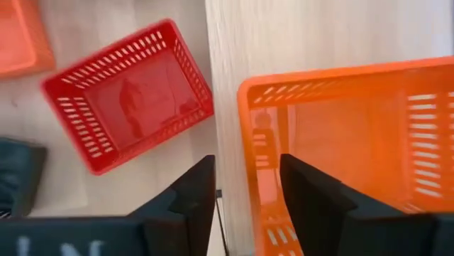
To tow the red basket at pixel (130, 97) further from the centre of the photo, which side of it should the rope be tied to, right or left?
=> Left
From the middle of the image, which direction, right or left, should a sideways sweep go so that it reaches the border having never met the orange basket at pixel (349, 124)?
=> Left
Would the orange basket at pixel (349, 124) be on the left or right hand side of a person looking over the camera's shoulder?
=> Right
